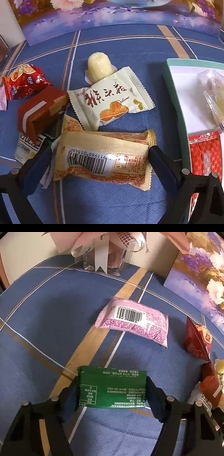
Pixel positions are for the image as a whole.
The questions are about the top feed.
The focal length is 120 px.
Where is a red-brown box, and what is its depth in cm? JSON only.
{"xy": [40, 110], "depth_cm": 12.0}
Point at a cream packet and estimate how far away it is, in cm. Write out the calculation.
Location: (110, 98)
Edge pixels: (76, 114), (143, 85)
Size in the image = √((143 - 76)² + (114 - 85)²) = 73 px
True size ≈ 8.7 cm
Distance = focal length · true size / size in the image = 120 · 8.7 / 73 = 14.3 cm
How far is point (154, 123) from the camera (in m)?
0.13
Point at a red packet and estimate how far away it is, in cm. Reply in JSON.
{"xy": [25, 83], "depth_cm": 16.0}
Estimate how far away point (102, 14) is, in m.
0.21
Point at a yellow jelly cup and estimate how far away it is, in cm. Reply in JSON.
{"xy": [99, 67], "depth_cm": 14.2}
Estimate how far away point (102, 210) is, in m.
0.10
